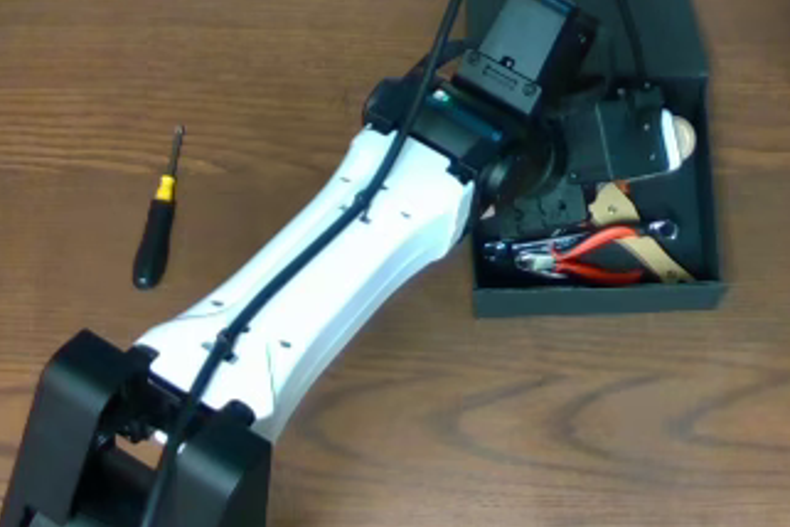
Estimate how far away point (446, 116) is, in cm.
57.2
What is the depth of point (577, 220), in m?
0.738
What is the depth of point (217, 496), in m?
0.421
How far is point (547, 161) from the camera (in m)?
0.695
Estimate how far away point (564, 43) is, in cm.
63.7
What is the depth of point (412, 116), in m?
0.567
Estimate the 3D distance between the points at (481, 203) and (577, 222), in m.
0.154
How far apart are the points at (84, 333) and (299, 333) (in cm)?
8.4
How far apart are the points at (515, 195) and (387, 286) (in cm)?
11.0
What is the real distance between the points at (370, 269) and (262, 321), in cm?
5.9
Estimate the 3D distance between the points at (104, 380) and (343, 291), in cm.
10.6
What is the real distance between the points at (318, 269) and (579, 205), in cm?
27.5
